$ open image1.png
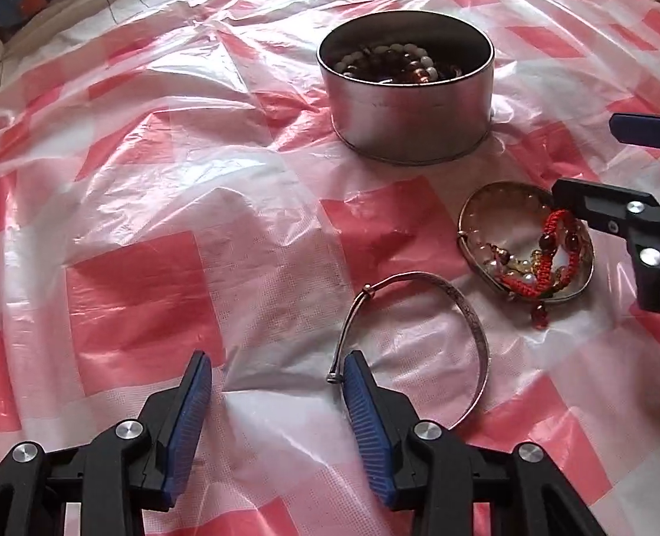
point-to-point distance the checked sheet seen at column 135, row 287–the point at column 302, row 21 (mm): 269
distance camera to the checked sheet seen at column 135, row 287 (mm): 126
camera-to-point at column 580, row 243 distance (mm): 135
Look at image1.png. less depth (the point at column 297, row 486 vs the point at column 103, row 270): point at column 297, row 486
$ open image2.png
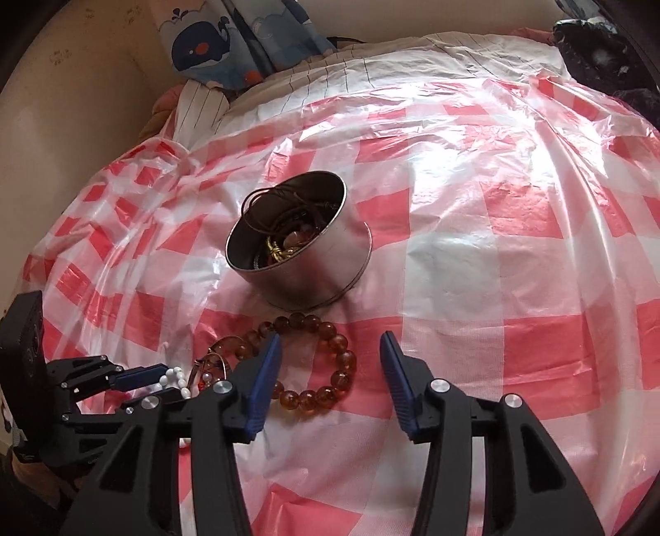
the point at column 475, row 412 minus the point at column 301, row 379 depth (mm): -76
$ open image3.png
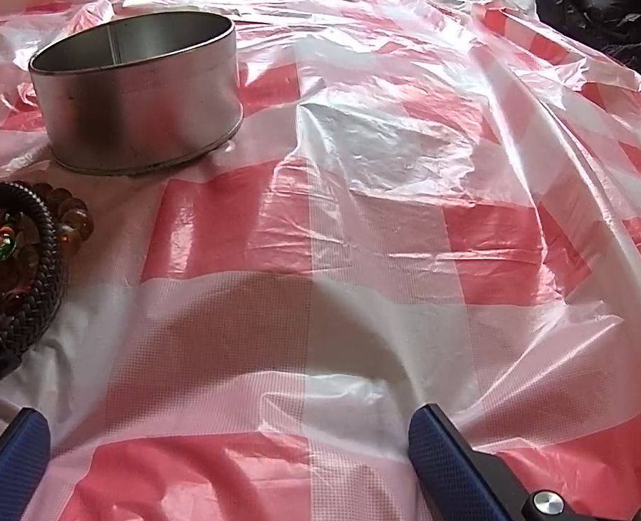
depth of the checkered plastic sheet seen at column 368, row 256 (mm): 148
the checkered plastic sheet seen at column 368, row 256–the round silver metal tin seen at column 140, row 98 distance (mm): 103
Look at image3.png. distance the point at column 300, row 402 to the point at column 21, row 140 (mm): 191
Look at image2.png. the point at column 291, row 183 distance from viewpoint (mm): 199
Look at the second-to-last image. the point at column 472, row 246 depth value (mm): 138
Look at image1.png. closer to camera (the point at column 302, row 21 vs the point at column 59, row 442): point at column 59, row 442
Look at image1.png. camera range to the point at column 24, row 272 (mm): 131
